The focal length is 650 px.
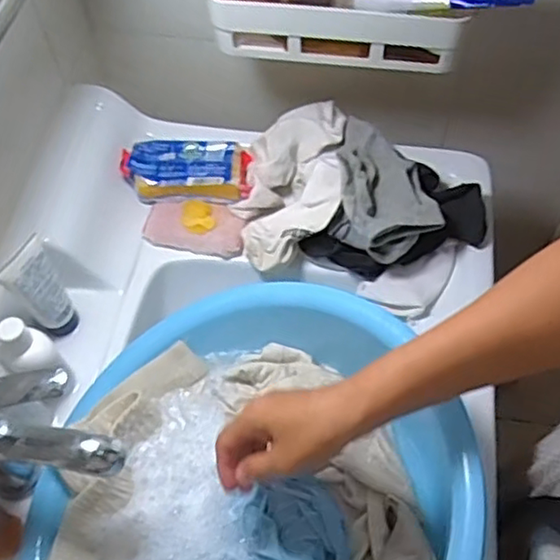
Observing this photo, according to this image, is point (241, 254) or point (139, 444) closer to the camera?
point (139, 444)

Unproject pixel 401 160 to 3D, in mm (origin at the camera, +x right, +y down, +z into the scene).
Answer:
(134, -131, 705)

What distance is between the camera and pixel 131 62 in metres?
0.815

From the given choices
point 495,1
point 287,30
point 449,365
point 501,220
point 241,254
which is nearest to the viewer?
point 449,365

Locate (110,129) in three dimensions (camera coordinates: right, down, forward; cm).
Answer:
(-19.5, -17.3, 74.6)

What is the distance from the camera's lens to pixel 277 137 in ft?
2.416

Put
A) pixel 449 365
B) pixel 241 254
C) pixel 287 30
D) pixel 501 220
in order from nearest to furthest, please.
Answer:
pixel 449 365
pixel 287 30
pixel 241 254
pixel 501 220

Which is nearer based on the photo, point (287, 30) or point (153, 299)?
point (287, 30)

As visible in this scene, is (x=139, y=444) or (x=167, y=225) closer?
(x=139, y=444)

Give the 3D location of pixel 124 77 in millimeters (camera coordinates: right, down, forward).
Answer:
(-201, -261, 836)

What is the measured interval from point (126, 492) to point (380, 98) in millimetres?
541

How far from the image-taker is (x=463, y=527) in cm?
44.7

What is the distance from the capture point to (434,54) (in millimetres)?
616

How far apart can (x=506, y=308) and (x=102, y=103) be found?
1.728 ft

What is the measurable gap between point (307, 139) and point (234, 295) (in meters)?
0.229

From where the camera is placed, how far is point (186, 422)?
0.602 metres

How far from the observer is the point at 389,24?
58.9 centimetres

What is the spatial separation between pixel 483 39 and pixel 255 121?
32.5cm

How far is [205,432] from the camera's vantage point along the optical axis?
597 mm

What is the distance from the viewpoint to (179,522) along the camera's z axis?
1.827 feet

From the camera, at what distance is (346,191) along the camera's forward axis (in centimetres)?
67.8

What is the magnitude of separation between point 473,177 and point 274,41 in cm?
27.0

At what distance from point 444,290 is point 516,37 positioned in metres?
0.276
